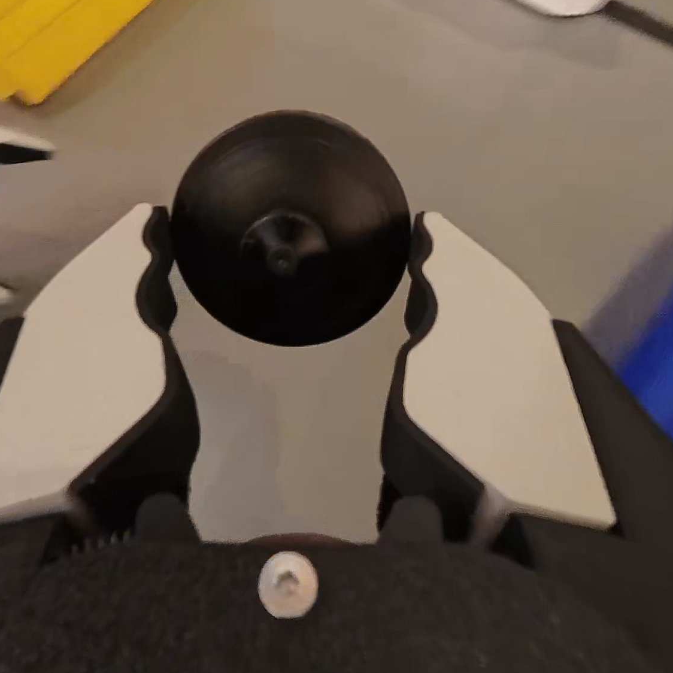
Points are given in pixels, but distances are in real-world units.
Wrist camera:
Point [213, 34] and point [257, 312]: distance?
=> 35.2 cm
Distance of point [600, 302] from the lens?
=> 31.9 cm
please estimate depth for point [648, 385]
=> 22.2 cm
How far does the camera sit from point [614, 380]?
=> 8.4 cm
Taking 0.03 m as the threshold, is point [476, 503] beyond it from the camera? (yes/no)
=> yes
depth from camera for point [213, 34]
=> 36.3 cm
